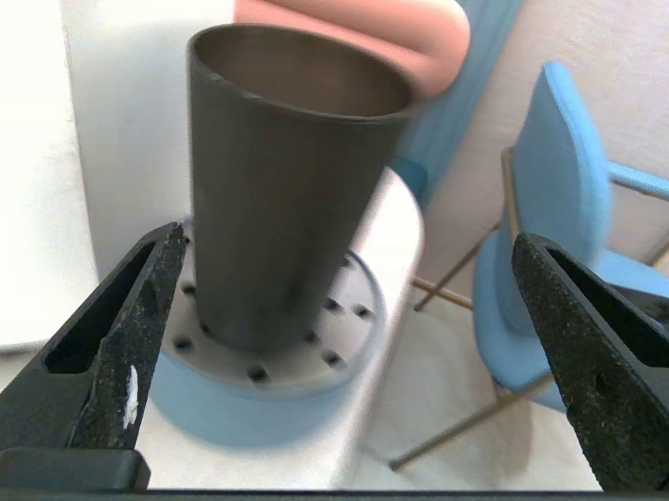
Input: Let me know the depth of the cup at 279,194. Give it in cm.
Output: about 14.9cm
Input: what depth is the point at 656,62 at
Give it in cm.
Output: about 99.4cm
Input: So how far away from us is the point at 556,466 in this picture? Give it in cm.
Output: about 114.6cm
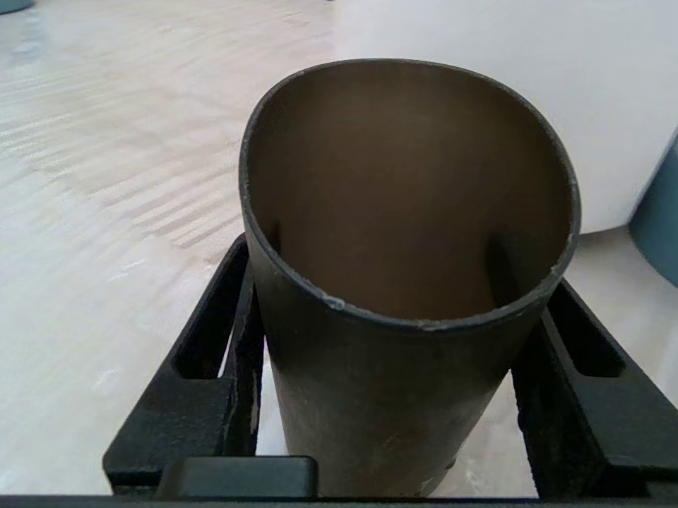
Input: Let me know the depth of the empty cup at 407,212. Give it in cm.
Output: about 14.2cm
Input: what depth is the point at 345,230 at
Give it in cm.
Output: about 14.7cm
Input: So how far away from us is the point at 624,439 in this picture? Give it in cm.
Output: about 7.2cm
